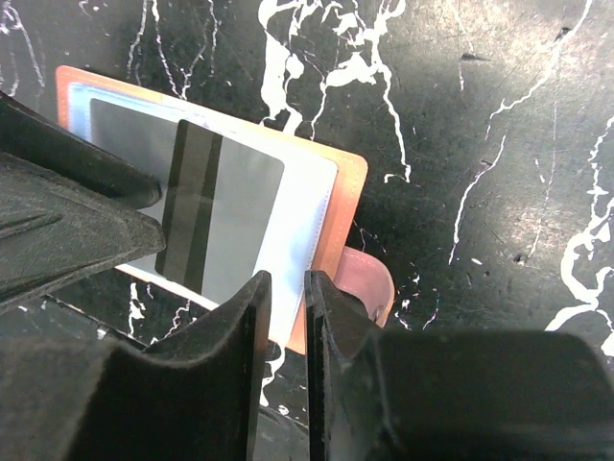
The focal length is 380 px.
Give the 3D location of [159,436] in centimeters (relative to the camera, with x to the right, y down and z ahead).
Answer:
(-1.7, 2.3, 4.2)

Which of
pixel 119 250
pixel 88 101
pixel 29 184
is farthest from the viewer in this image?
pixel 88 101

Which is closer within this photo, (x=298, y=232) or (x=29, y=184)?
(x=29, y=184)

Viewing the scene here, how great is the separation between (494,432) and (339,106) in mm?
138

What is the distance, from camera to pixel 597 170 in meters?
0.13

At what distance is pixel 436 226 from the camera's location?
0.504 ft

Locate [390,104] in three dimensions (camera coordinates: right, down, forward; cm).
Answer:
(3.2, -4.9, 14.3)

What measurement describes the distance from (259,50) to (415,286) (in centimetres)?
11.9

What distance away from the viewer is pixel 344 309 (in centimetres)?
10.2

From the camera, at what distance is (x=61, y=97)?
187 mm

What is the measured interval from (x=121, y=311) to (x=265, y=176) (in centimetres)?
14.6

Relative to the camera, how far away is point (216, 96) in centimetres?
16.6

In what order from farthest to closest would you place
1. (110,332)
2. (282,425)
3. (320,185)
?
(110,332) → (282,425) → (320,185)

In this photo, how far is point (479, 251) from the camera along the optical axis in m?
0.15

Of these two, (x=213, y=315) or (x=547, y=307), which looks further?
(x=547, y=307)

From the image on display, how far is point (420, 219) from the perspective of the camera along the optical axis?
0.508 ft

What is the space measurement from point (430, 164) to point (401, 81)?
33mm

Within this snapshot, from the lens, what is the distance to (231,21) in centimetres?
15.2

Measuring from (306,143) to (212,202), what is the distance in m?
0.05

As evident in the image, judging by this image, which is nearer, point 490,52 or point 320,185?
point 490,52

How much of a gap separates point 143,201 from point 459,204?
0.14 meters

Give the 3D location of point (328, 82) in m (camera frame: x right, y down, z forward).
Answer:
(0.008, -0.060, 0.148)

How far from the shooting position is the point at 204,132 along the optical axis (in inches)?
6.60
